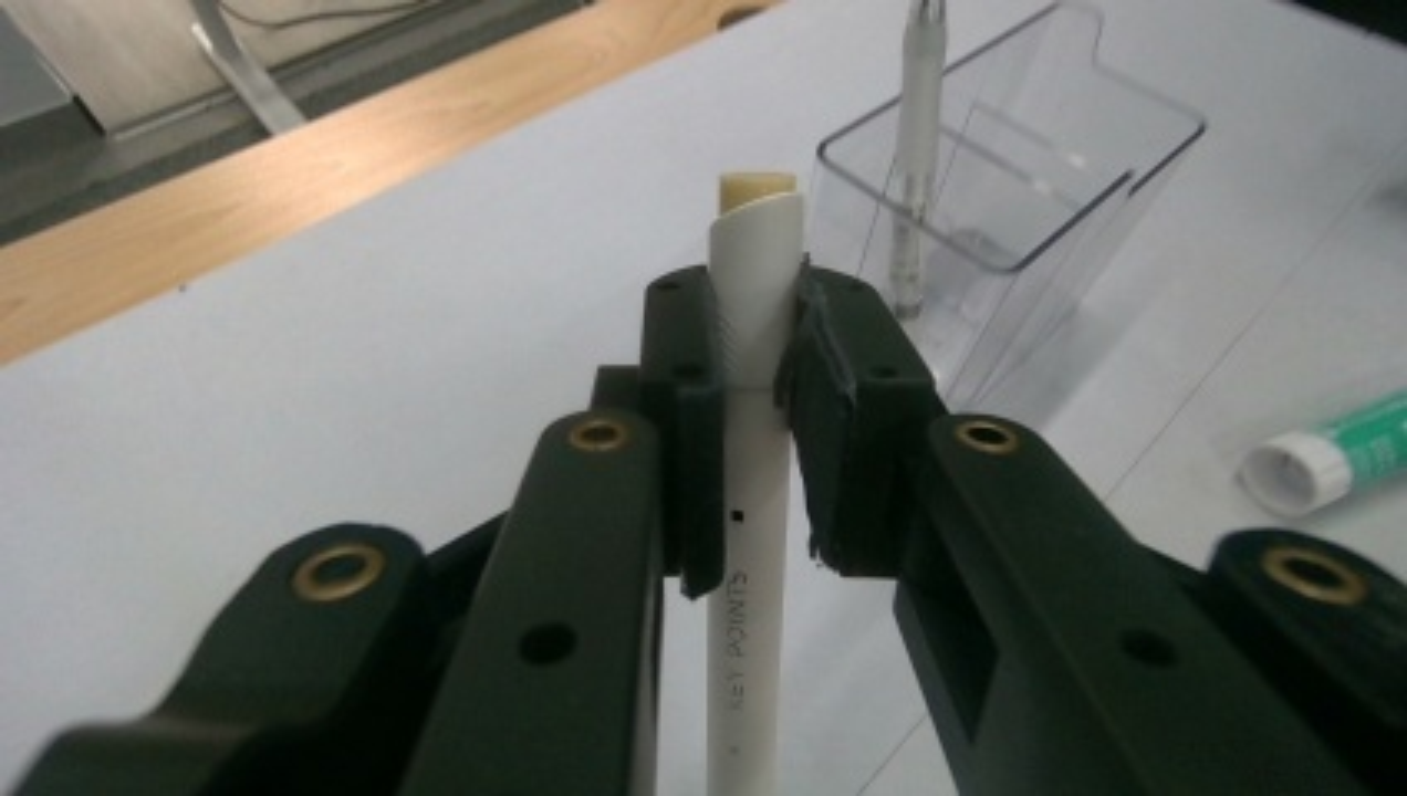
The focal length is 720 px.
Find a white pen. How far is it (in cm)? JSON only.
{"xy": [751, 499], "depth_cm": 11.5}
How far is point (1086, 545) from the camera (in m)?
0.064
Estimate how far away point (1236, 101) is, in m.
0.387
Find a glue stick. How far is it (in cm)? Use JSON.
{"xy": [1338, 452], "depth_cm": 23.0}
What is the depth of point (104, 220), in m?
0.330
